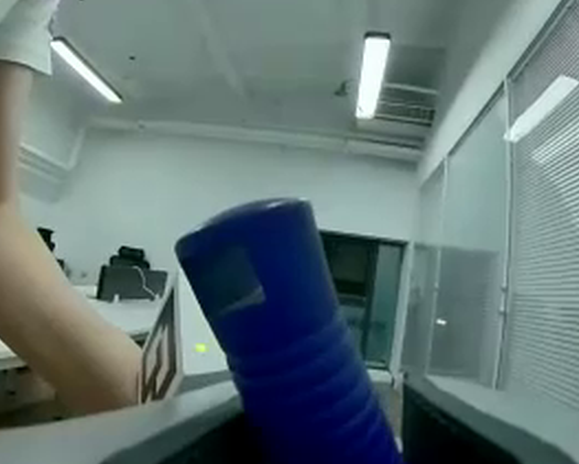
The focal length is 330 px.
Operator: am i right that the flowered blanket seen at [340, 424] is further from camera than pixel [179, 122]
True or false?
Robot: No flowered blanket in view.
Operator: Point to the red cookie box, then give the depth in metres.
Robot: Red cookie box not found.
